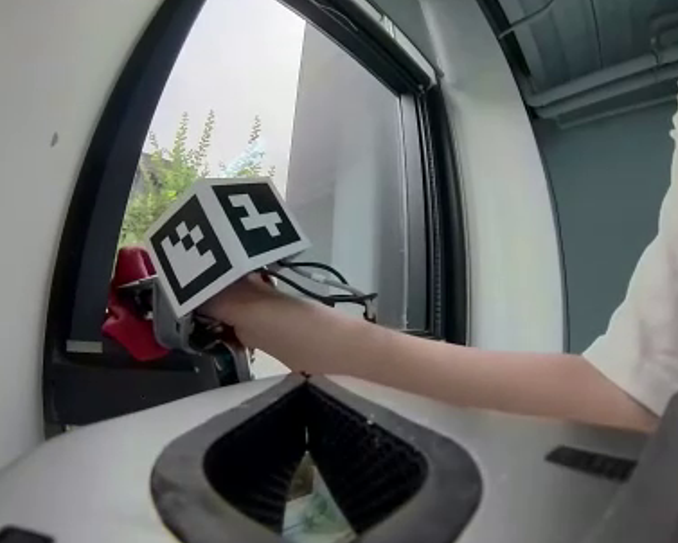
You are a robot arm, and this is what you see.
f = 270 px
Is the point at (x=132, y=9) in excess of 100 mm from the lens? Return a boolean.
true
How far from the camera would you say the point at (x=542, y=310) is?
54.4 cm
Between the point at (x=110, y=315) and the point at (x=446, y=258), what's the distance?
68.7 cm
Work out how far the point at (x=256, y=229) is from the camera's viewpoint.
15.7 cm
